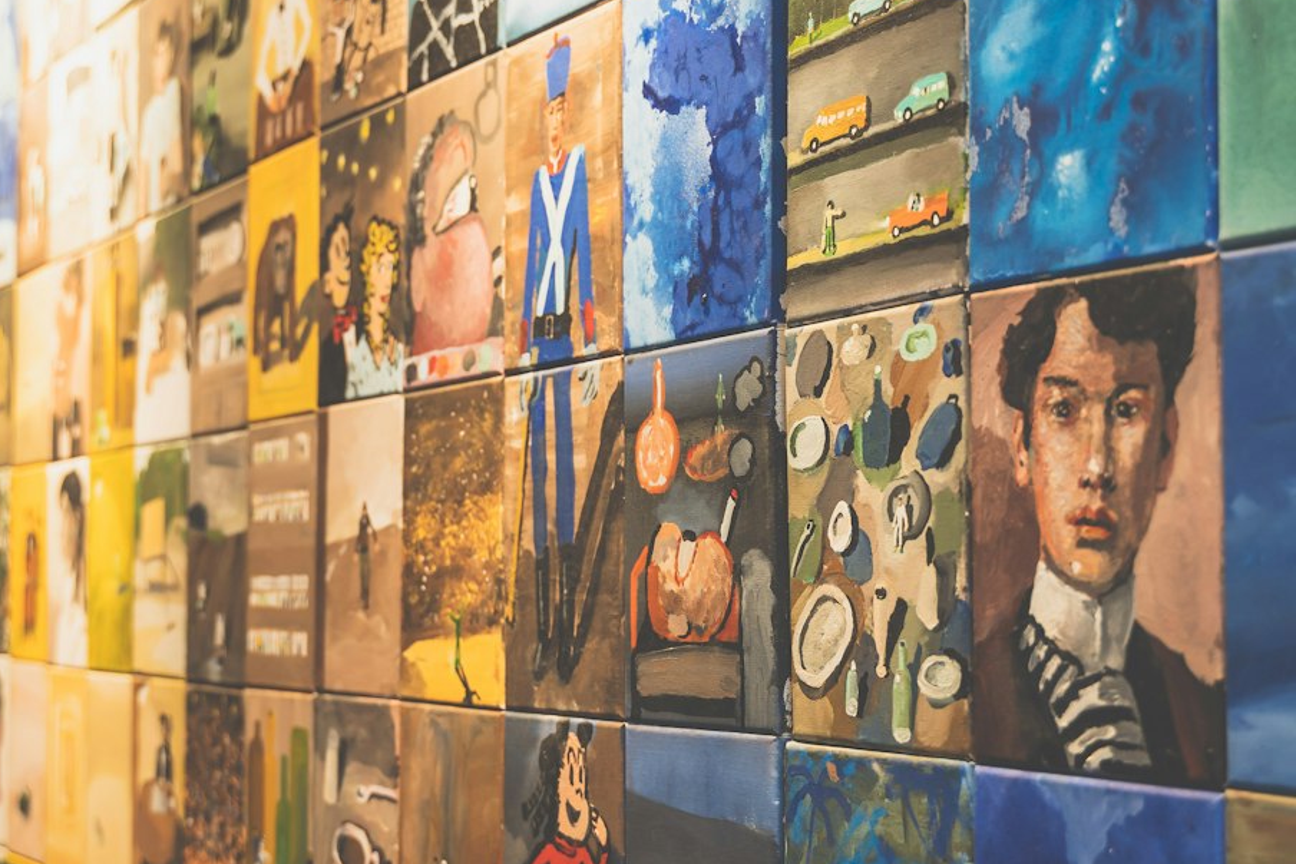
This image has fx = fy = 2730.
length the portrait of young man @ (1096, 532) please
It's about 19.9 centimeters long.

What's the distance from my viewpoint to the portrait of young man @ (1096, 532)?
Looks like 110.3 centimeters.

